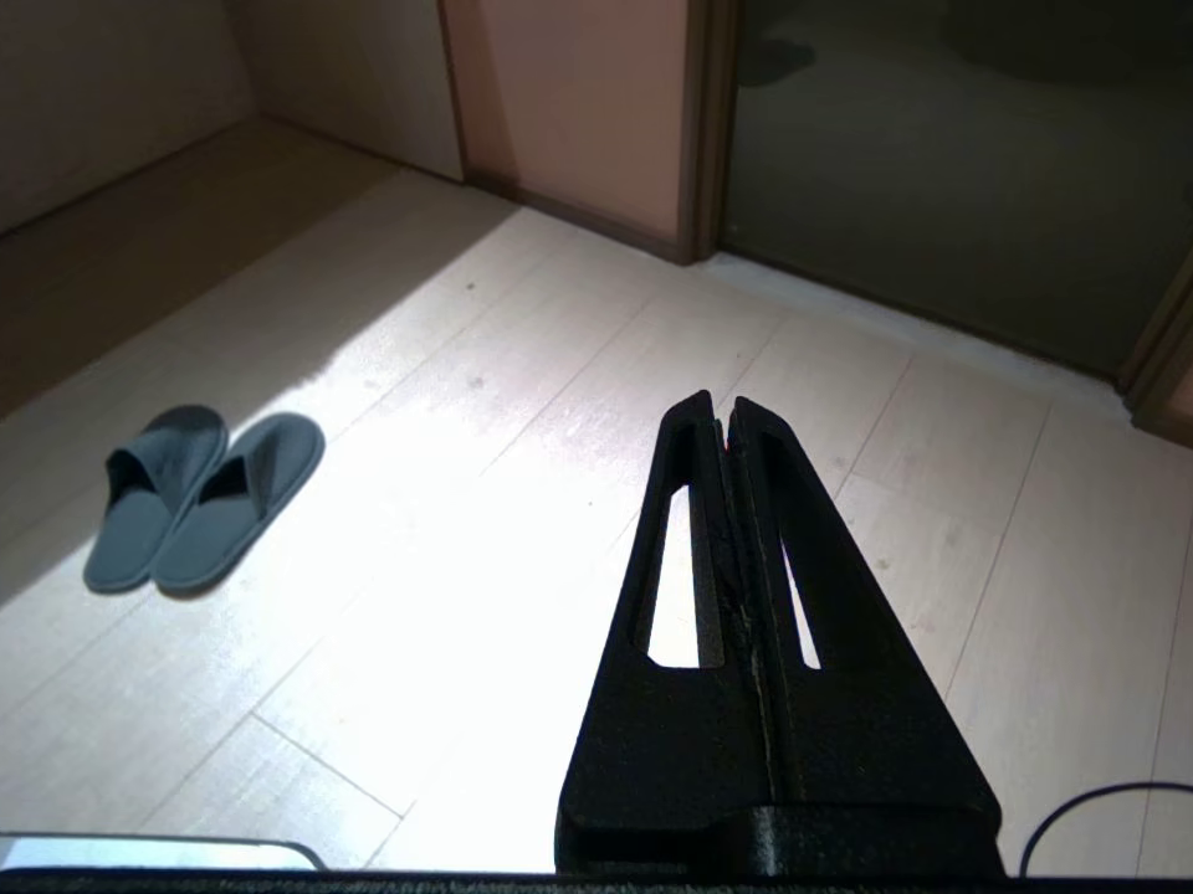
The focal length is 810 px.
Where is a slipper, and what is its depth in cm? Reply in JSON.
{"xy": [157, 467], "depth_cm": 94.0}
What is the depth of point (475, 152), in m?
1.40
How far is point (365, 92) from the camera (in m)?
1.42
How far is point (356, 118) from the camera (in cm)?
148.0
